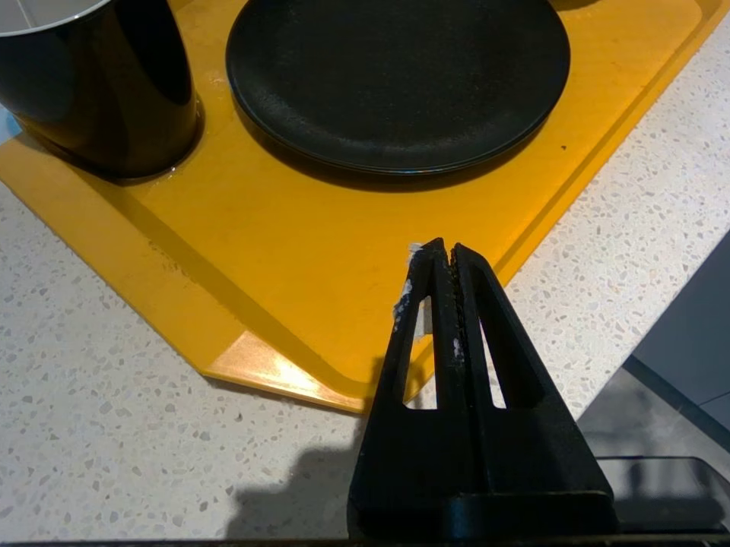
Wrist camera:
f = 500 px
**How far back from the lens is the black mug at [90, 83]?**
It's about 22.0 centimetres away.

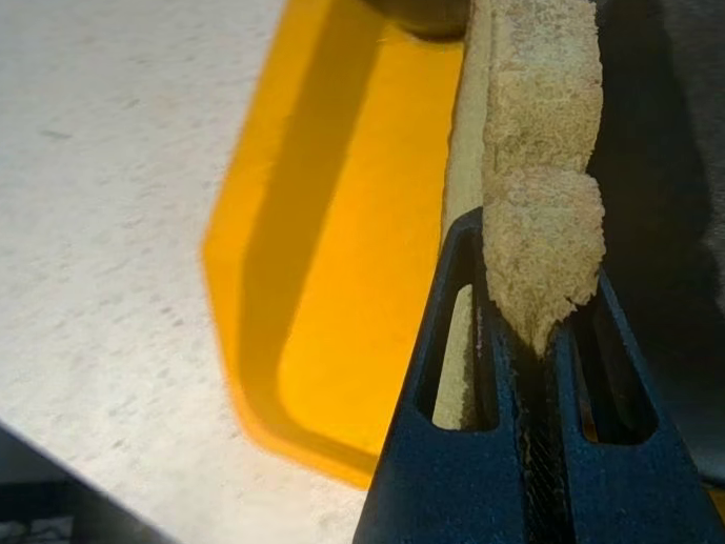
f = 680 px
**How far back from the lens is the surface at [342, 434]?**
It's about 27.4 centimetres away.

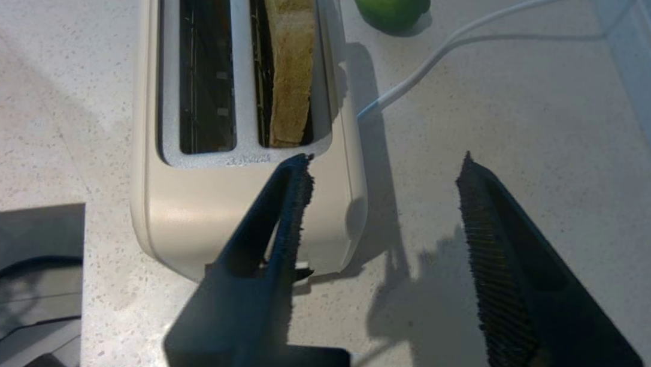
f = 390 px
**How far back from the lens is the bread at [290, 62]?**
It's about 16.7 centimetres away.

